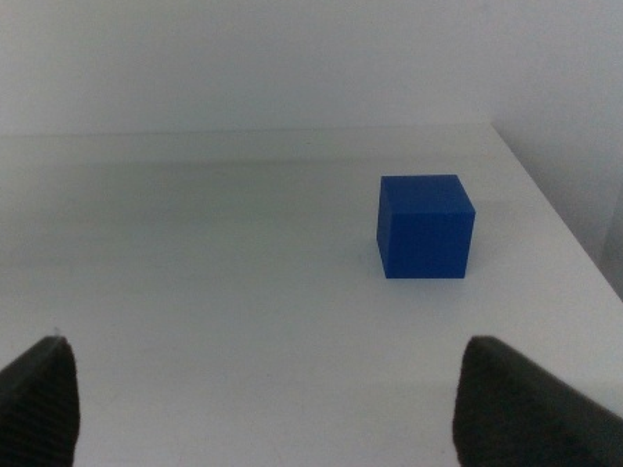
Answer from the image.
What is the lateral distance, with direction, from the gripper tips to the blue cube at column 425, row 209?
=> right by 11.1 centimetres
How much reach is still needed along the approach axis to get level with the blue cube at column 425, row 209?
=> 26.8 centimetres
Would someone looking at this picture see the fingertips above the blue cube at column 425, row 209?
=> no
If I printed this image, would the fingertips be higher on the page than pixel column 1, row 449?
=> yes
